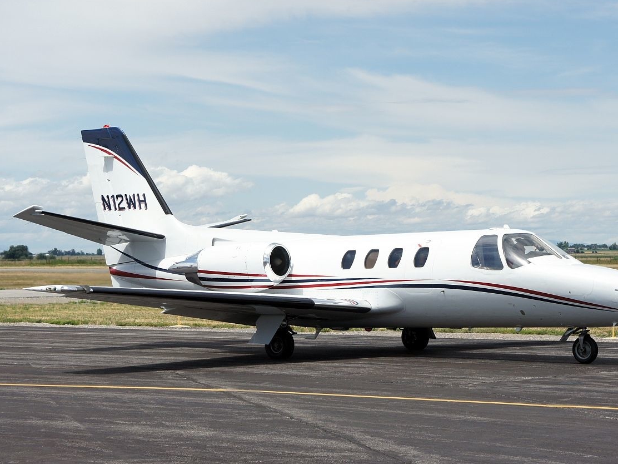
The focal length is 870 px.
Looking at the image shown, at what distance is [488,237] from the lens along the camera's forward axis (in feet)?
62.0

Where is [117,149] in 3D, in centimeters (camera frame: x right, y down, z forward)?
(-538, -232, 2481)

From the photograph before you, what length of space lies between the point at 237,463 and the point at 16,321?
92.9 feet

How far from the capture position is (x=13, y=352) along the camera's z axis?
22096 mm

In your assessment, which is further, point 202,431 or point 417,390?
point 417,390

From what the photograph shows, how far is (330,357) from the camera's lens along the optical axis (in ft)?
67.2

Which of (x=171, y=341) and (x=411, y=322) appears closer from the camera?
(x=411, y=322)

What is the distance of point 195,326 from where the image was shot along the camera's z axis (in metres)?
32.7

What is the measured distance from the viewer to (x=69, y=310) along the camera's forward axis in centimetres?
4292

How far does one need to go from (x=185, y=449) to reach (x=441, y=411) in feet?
13.1

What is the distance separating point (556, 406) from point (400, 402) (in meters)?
2.26

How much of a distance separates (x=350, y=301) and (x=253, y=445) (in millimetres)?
10652

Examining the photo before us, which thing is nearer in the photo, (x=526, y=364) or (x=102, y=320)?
(x=526, y=364)

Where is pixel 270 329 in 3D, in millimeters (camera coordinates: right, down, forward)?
(-884, 2226, 20078)

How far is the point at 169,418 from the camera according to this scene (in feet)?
39.0

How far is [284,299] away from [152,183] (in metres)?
7.29

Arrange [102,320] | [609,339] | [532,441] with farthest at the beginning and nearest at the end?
[102,320]
[609,339]
[532,441]

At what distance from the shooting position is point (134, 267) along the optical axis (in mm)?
23904

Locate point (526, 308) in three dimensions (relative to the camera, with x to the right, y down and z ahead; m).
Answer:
(4.50, 1.58, 17.93)

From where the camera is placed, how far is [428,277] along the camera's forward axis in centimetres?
1933

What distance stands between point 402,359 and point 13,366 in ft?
27.7

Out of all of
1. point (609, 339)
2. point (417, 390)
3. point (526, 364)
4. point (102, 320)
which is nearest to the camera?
point (417, 390)

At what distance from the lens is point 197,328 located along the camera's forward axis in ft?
105
